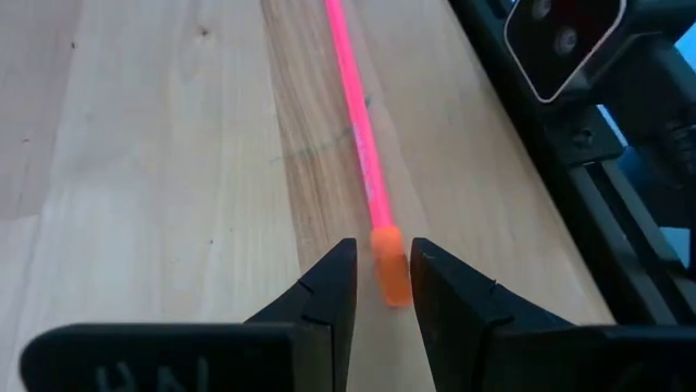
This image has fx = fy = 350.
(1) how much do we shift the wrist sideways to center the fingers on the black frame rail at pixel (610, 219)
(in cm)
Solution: right 8.1
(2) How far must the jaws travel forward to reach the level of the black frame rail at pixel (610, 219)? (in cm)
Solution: 1.7
